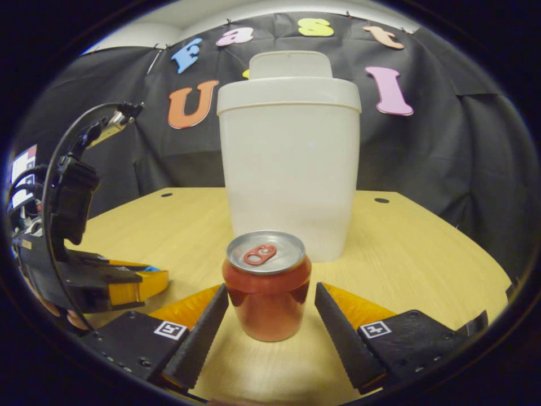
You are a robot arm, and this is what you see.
What distance separates the spot at pixel (397, 283) from the spot at pixel (287, 158)?
(A) 11 centimetres
(B) 5 centimetres
(C) 25 centimetres
-> (C)
Report the depth value at the spot at pixel (204, 128).
(A) 7 centimetres
(B) 75 centimetres
(C) 34 centimetres
(D) 15 centimetres
-> (B)
How far into the scene is the spot at pixel (187, 178), counting from the camera?
(A) 60 centimetres
(B) 85 centimetres
-> (B)
What depth does the camera see the spot at pixel (224, 206) at?
(A) 36 centimetres
(B) 55 centimetres
(C) 124 centimetres
(D) 83 centimetres
-> (B)
depth of the spot at pixel (397, 283)
(A) 36 centimetres
(B) 18 centimetres
-> (B)
